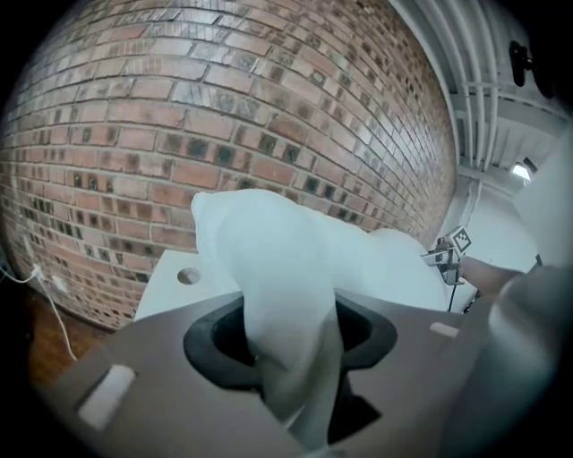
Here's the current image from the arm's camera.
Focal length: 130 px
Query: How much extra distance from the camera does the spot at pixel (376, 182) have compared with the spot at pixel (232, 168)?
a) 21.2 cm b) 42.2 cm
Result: a) 21.2 cm
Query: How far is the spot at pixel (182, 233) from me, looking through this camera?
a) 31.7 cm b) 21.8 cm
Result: a) 31.7 cm
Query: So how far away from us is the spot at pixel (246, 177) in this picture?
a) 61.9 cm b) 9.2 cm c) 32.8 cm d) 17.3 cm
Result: c) 32.8 cm
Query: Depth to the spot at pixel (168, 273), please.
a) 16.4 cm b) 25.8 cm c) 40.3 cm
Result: b) 25.8 cm
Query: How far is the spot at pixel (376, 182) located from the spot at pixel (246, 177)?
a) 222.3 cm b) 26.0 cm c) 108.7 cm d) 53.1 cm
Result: d) 53.1 cm
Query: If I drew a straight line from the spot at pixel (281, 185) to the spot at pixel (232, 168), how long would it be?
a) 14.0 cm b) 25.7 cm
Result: a) 14.0 cm
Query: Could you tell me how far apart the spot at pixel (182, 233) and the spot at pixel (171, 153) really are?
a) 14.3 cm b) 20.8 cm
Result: b) 20.8 cm
